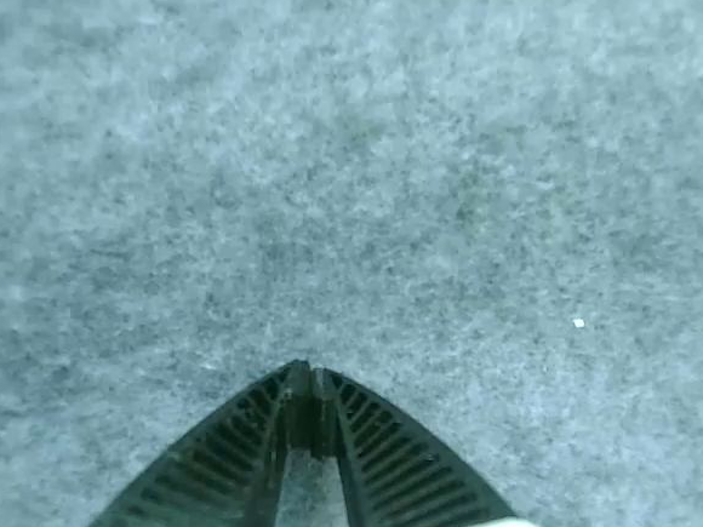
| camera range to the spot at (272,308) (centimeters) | 13 |
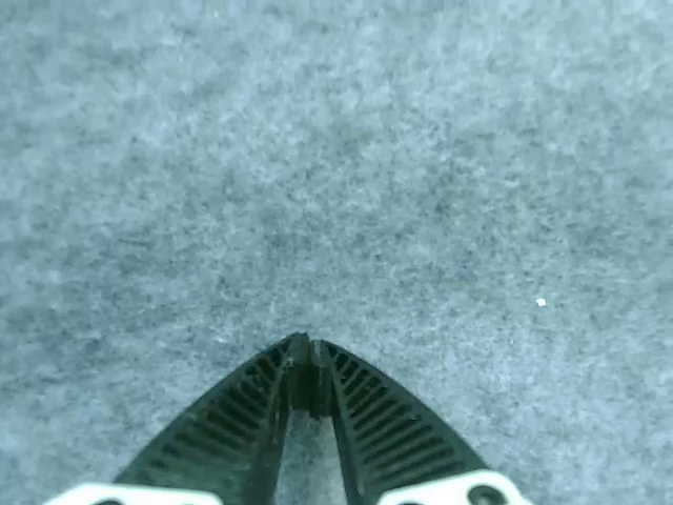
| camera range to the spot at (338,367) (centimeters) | 12 |
